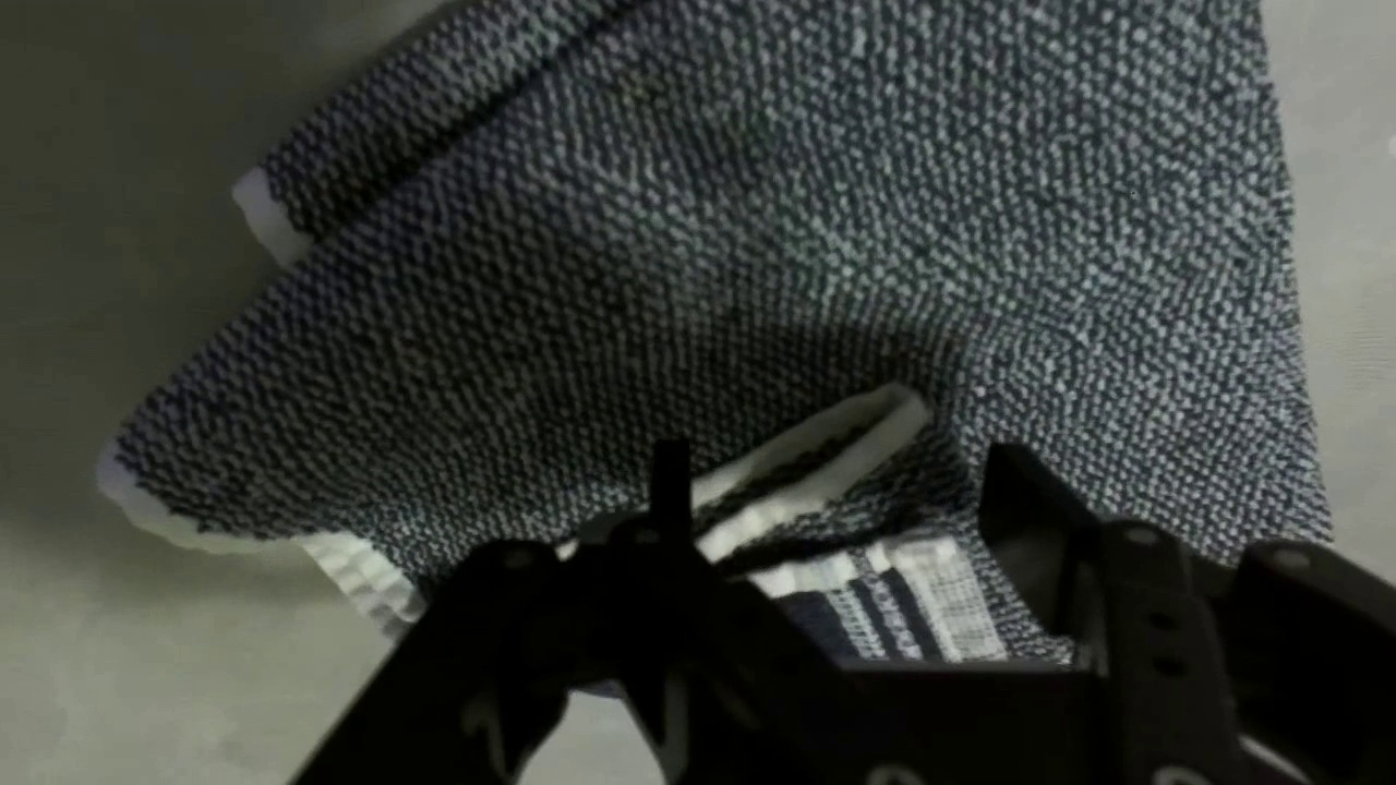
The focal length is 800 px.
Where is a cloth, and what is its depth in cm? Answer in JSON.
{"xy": [700, 219], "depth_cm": 15.0}
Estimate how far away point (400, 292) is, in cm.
14.8
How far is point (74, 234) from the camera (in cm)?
17.0
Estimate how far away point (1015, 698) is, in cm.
9.1
